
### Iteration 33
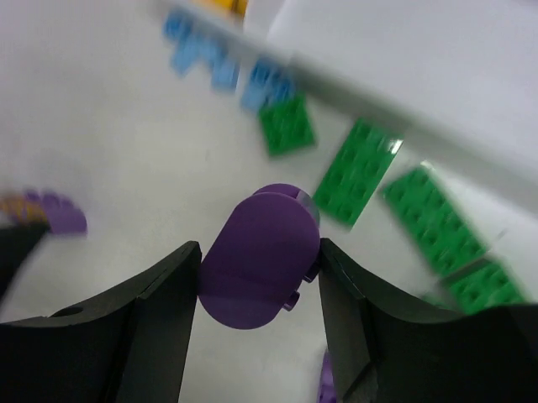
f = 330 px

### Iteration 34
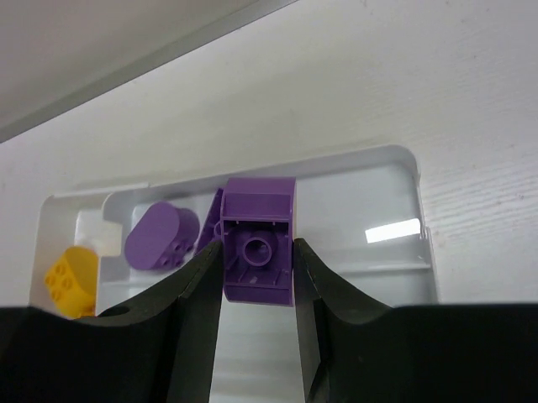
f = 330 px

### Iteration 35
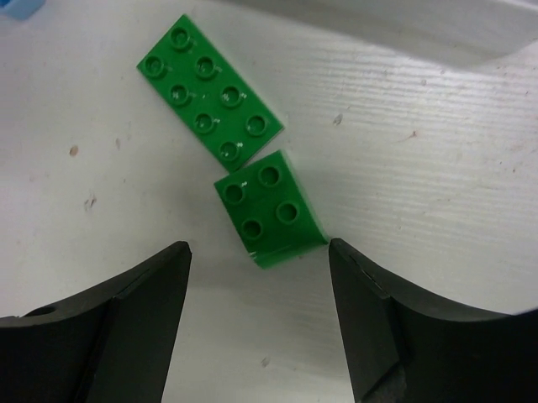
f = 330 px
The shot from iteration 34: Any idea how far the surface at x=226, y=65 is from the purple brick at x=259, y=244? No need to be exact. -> around 238 mm
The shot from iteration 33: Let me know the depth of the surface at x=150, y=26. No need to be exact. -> around 249 mm
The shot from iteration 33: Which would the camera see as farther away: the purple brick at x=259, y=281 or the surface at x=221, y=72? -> the surface at x=221, y=72
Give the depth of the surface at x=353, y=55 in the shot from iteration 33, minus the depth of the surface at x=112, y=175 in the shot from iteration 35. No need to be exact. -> 47 mm
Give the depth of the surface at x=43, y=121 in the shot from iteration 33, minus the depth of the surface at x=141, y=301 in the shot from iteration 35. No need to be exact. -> 181 mm
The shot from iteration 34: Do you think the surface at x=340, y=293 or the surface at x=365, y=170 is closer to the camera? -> the surface at x=340, y=293
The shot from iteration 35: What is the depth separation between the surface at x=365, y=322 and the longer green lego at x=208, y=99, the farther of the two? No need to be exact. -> around 52 mm
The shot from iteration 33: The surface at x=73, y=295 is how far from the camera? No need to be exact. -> around 268 mm
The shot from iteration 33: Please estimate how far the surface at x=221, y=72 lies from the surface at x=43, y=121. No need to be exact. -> around 165 mm
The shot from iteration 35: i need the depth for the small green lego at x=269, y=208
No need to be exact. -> around 143 mm
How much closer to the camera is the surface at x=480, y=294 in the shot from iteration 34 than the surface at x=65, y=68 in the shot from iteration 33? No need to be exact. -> 56 mm
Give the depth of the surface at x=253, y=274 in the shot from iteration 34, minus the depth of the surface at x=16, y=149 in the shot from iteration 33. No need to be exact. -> -136 mm
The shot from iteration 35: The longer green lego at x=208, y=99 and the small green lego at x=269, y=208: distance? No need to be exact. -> around 54 mm
